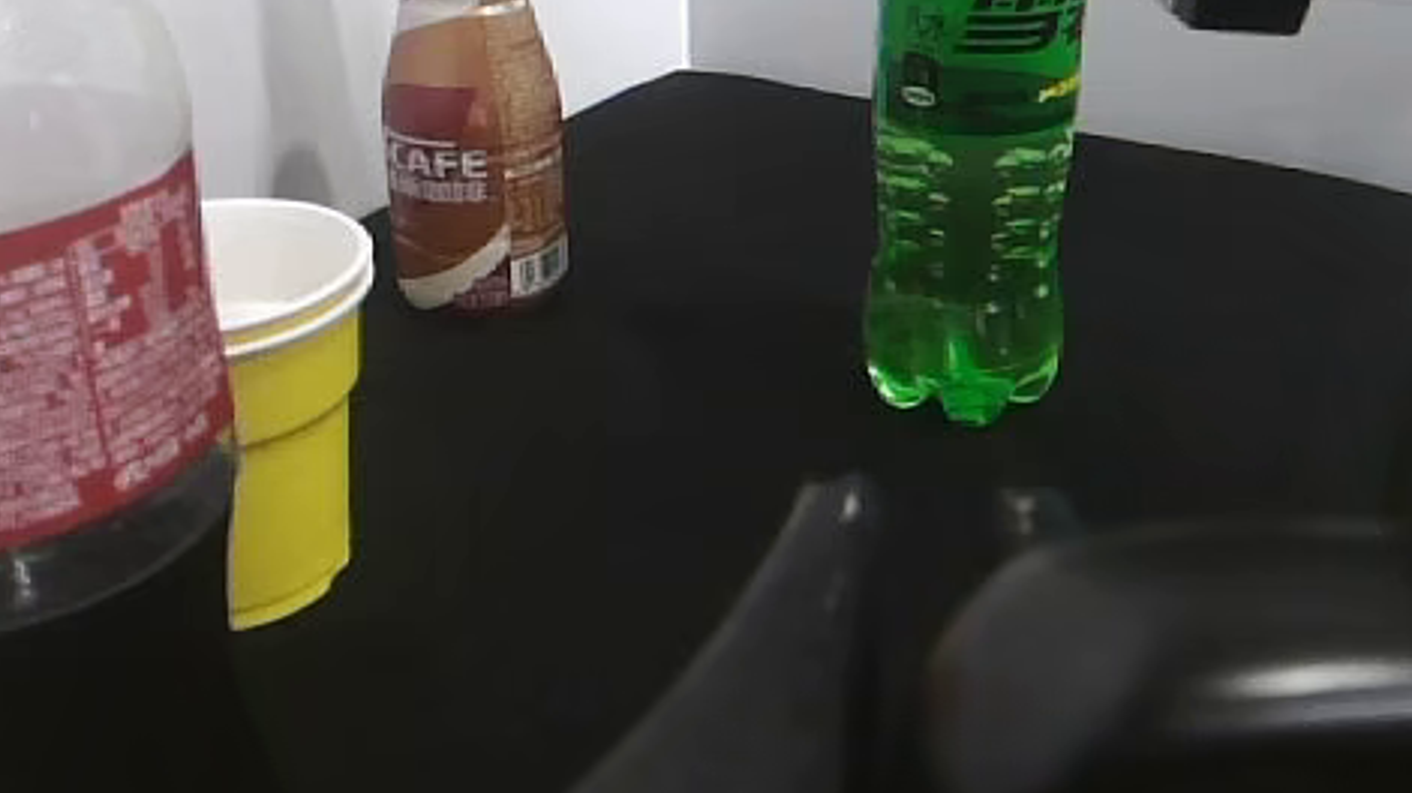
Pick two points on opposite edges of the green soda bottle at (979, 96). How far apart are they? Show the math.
Real span ≈ 5.7 cm
Edges: (877, 89), (1074, 104)
Span in pixels = √((1074 - 877)² + (104 - 89)²) = 198 px
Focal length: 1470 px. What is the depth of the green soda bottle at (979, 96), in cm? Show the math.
Distance from the camera = focal length × real span / span in pixels = 1470 × 5.7 / 198 = 42.3 cm
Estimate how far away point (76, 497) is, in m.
0.204
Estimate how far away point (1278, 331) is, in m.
0.523
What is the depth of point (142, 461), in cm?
21.1
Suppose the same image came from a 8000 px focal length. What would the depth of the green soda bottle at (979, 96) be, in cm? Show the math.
Distance from the camera = focal length × real span / span in pixels = 8000 × 5.7 / 198 = 230.3 cm
